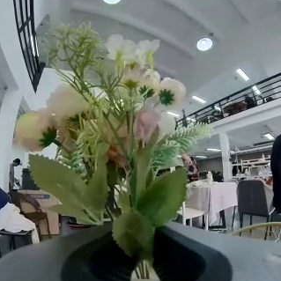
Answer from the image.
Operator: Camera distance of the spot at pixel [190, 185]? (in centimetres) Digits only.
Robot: 176.6
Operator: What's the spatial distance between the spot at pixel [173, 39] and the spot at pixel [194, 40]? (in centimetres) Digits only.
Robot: 90.4
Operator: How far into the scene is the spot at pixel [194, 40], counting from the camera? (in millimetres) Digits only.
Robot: 4810
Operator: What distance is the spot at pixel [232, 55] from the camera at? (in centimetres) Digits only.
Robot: 474.3
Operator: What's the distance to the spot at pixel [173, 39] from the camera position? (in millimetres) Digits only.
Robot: 4884
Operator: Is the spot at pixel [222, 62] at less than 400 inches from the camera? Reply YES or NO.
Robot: YES
